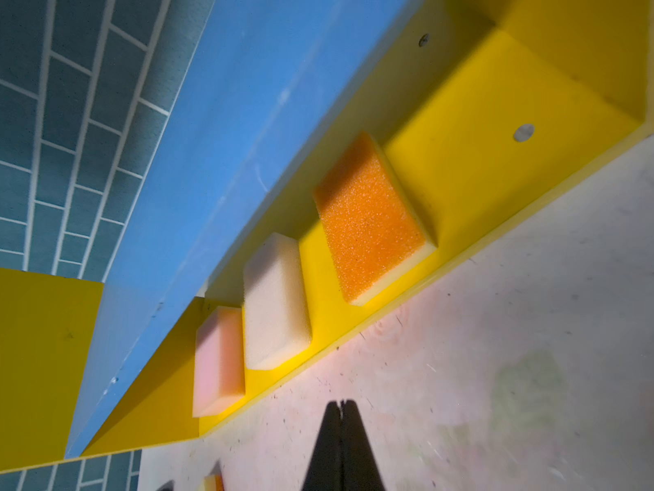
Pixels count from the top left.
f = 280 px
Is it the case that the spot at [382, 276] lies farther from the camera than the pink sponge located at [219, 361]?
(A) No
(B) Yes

A

